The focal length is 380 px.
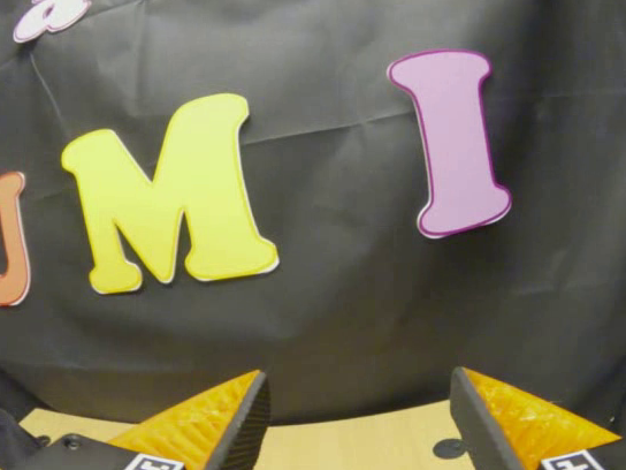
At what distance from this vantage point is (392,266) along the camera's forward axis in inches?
26.57

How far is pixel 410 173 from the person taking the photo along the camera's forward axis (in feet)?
2.128

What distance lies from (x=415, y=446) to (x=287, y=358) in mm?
318

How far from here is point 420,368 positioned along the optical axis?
69.6 cm

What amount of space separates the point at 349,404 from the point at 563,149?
2.483ft

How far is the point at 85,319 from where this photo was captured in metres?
0.762

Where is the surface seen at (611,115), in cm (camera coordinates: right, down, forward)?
(65.1, -30.1, 59.1)

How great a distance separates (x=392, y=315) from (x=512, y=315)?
0.250m

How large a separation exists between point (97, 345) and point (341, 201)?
2.289ft

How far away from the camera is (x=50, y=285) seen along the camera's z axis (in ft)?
2.475

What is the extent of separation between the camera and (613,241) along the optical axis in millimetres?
607

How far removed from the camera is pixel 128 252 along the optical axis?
0.748m

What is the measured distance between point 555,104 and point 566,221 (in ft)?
0.931

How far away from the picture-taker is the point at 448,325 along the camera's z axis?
682mm

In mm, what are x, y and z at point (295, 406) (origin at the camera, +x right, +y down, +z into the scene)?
(-48, 416, 729)

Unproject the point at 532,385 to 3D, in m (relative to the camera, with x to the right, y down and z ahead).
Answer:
(0.475, 0.388, 0.667)

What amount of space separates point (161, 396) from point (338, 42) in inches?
38.96

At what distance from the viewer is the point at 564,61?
603 millimetres
